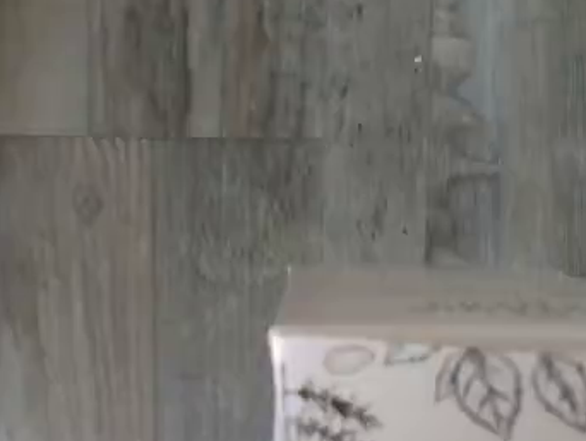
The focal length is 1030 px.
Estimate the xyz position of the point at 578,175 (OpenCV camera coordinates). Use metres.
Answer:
(0.148, -0.023, 0.547)

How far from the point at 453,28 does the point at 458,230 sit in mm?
104

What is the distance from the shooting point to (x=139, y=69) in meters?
0.537

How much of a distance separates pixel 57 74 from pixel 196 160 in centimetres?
8.4

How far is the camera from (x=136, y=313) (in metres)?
0.545

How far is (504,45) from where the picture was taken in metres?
0.541

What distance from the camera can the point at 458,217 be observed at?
1.793 feet

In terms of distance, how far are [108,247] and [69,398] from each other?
0.085 m

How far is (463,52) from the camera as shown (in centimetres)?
54.1

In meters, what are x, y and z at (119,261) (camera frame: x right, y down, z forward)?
(-0.092, 0.022, 0.543)

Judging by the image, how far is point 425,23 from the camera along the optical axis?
53.9 cm

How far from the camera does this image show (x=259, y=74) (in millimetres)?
538

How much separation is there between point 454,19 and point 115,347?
0.246 metres

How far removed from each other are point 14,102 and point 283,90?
141 mm

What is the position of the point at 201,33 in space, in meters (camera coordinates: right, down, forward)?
(-0.047, -0.096, 0.537)

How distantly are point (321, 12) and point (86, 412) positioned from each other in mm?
245

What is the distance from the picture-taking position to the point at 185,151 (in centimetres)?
54.0

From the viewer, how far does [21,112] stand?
1.763 ft
